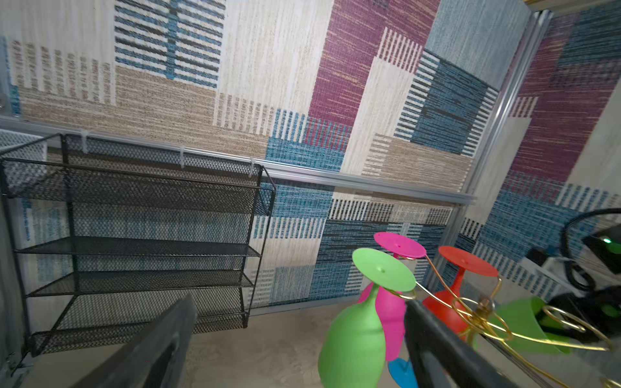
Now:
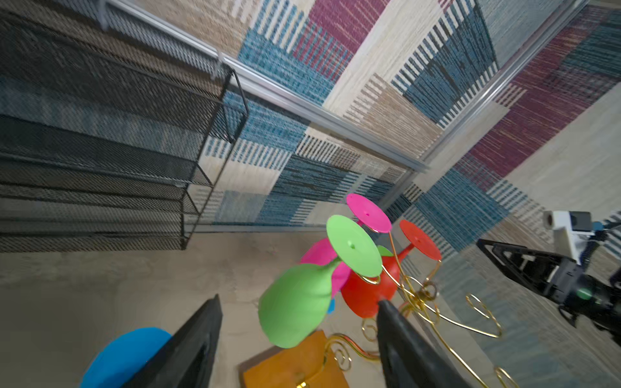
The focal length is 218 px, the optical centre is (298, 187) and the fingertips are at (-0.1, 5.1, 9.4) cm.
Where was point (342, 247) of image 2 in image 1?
[372, 272]
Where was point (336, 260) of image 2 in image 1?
[374, 290]
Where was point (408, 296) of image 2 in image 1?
[465, 317]
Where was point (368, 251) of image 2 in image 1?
[399, 272]
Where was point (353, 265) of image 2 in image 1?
[385, 285]
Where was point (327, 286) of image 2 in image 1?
[375, 321]
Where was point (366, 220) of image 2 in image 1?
[398, 250]
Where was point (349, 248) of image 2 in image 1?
[379, 273]
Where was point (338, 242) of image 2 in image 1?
[367, 269]
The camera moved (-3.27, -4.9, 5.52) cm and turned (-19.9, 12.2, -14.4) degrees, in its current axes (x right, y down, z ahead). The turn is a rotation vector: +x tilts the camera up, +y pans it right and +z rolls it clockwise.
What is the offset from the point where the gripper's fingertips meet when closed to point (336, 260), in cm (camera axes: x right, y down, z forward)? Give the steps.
In image 1: (374, 290)
Lens distortion: small
Corrected for the turn = (374, 290) rotated by (19.9, -12.2, 14.4) degrees = (305, 214)
Parallax in y = 214 - 260 = -46 px
Pixels from centre = 214 - 187 = 27 px
Depth = (focal length * move down - pixels from centre * move ahead) / parallax = (218 * (-4.9) - 27 * 5.52) / (-46) = (-1068.2 - 149.04) / (-46) = -1217.24 / (-46) = 26.5 cm
Right of the camera: about 4.7 cm
Down from the camera: about 8.3 cm
From the fingertips = (right, down, depth) - fingertips = (4.7, 8.3, 26.5) - (-0.1, 5.1, 9.4) = (4.8, 3.2, 17.1) cm
Would closing now pinch that exact spot? no
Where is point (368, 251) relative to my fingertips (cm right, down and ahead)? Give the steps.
In image 1: (399, 272)
Lens distortion: small
Corrected for the turn = (399, 272) rotated by (19.9, -12.2, 14.4) degrees = (330, 204)
Parallax in y = 204 - 251 = -47 px
Pixels from centre = 204 - 187 = 17 px
Depth = (focal length * move down - pixels from centre * move ahead) / parallax = (218 * (-4.9) - 17 * 5.52) / (-47) = (-1068.2 - 93.84) / (-47) = -1162.04 / (-47) = 24.7 cm
Right of the camera: about 7.9 cm
Down from the camera: about 6.8 cm
From the fingertips = (right, down, depth) - fingertips = (7.9, 6.8, 24.7) - (-0.1, 5.1, 9.4) = (8.0, 1.7, 15.3) cm
Would closing now pinch that exact spot? no
